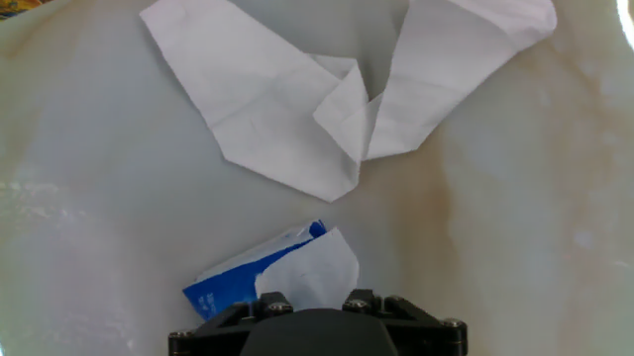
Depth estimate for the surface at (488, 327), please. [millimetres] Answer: ~309 mm
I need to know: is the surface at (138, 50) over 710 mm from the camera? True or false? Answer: false
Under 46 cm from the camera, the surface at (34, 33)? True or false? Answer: true
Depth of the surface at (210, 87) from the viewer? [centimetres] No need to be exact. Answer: ~32 cm
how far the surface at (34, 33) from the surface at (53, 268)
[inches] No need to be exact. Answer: ~7 in
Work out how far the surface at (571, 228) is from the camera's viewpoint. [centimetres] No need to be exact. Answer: ~31 cm
